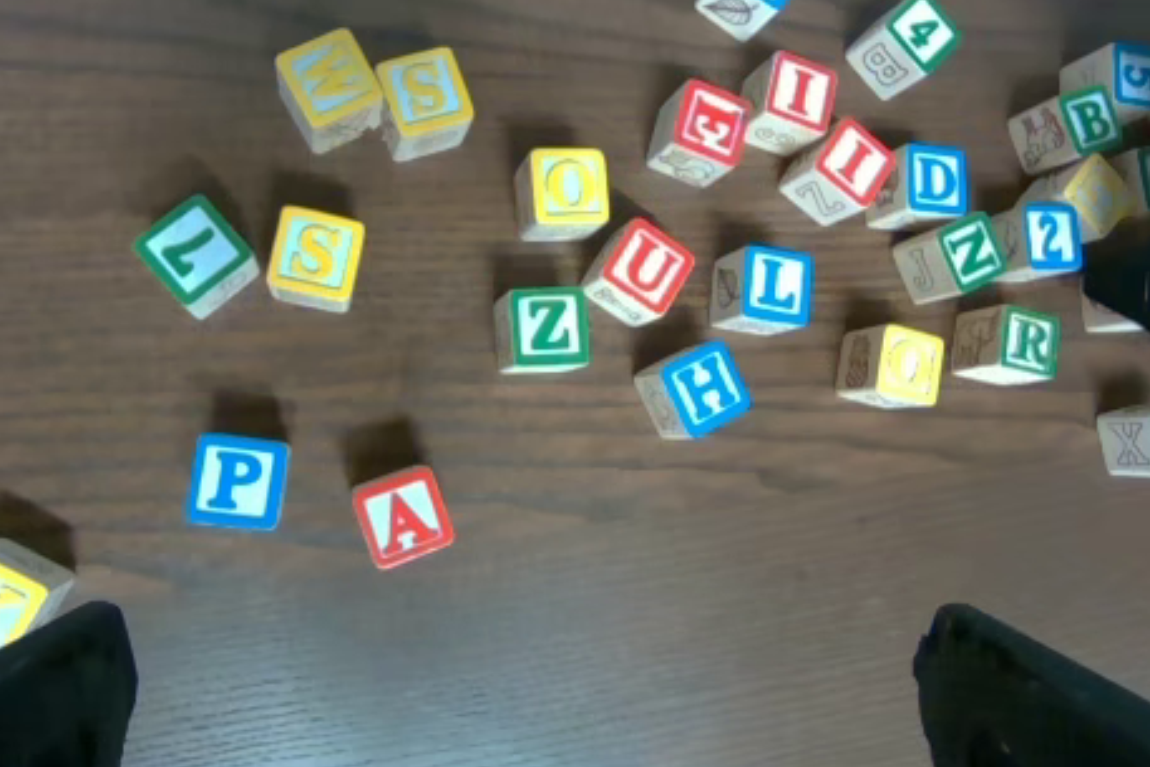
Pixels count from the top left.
Input: Let's figure out how wide the wooden block located at (x=330, y=96) is.
A. 1.3 inches
B. 2.7 inches
C. 5.3 inches
Output: A
Input: Tell me the width of the cube located at (x=695, y=391) in the real world.
A. 0.9 inches
B. 1.5 inches
Output: B
Input: Please report the distance between the lens and the wooden block located at (x=330, y=96).
A. 5.1 inches
B. 7.8 inches
C. 11.8 inches
Output: C
Input: What's the camera depth reading for the cube located at (x=695, y=391)?
A. 46.9 inches
B. 24.3 inches
C. 12.6 inches
Output: C
